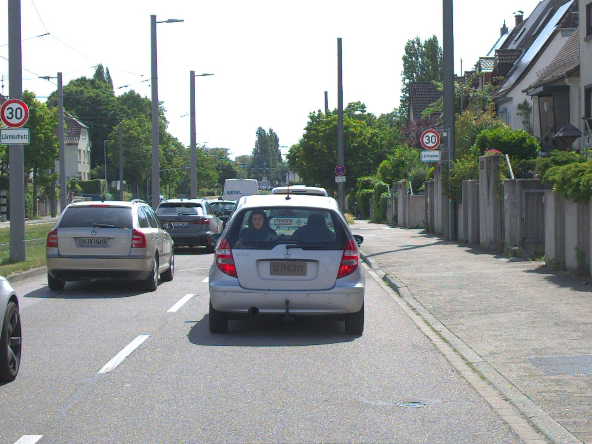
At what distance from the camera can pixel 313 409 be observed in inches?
364

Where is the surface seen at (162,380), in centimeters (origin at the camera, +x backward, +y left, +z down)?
(-1063, 112, 132)

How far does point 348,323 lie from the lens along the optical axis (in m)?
13.9

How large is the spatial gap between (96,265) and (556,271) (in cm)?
855

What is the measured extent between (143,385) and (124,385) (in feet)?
0.64

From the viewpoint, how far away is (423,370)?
11348 mm

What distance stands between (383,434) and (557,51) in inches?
1916

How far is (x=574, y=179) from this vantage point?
21.9 meters

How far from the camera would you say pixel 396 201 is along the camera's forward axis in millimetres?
68958

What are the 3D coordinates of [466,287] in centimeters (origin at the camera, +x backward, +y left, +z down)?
(-2050, -276, 105)

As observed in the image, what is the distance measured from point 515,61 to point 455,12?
25.8 metres

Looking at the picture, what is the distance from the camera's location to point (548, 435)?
8.22m

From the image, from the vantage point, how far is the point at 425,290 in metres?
20.4

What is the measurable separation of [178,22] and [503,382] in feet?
139

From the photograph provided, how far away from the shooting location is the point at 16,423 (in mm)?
8687

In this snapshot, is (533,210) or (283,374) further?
(533,210)

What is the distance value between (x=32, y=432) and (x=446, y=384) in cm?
378

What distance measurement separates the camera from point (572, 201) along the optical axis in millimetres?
23551

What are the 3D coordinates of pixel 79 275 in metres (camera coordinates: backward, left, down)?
(-19.48, 3.32, 0.81)

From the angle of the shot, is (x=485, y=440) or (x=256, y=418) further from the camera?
(x=256, y=418)

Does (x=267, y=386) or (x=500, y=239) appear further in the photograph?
(x=500, y=239)

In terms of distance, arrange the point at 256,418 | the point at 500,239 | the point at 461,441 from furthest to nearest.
1. the point at 500,239
2. the point at 256,418
3. the point at 461,441

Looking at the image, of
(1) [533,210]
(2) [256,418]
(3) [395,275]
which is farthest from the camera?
(1) [533,210]
